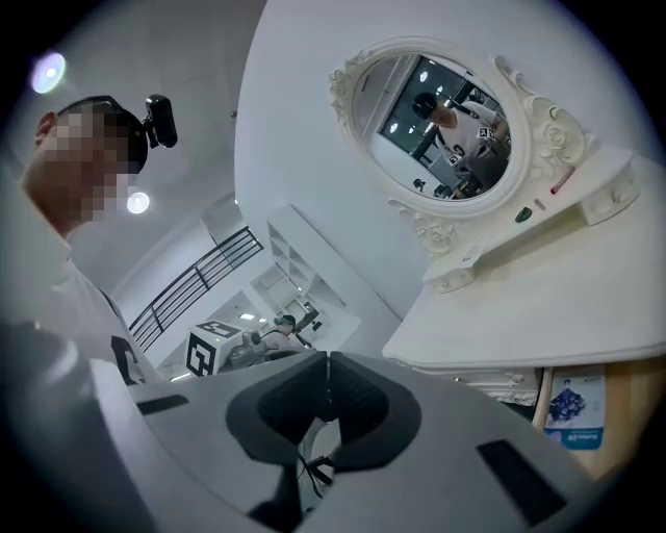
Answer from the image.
Prompt: whats closer to the camera pixel 209,265 or pixel 395,256
Answer in a sentence.
Response: Comparing pixel 209,265 with pixel 395,256, the nearer to the camera is pixel 395,256.

Prompt: Would you say pixel 212,339 is behind pixel 297,270, depth-wise, from the camera's view?
Response: No

Prompt: Which object, pixel 261,210 or pixel 416,205, has more distance to the camera? Answer in a sentence.
Response: As for pixel 261,210 and pixel 416,205, the farther away is pixel 261,210.

Prompt: Tell me how far into the scene pixel 218,175 sits, measured from the camera. Answer in meters. A rough figure will do. Answer in a sentence.
Response: From the viewpoint of this photo, pixel 218,175 is 3.2 m away.

Prompt: how far is it pixel 416,205 to pixel 209,265
Answer in meters. A rough figure will do. Answer in a sentence.
Response: The real-world distance between pixel 416,205 and pixel 209,265 is approximately 4.3 m.

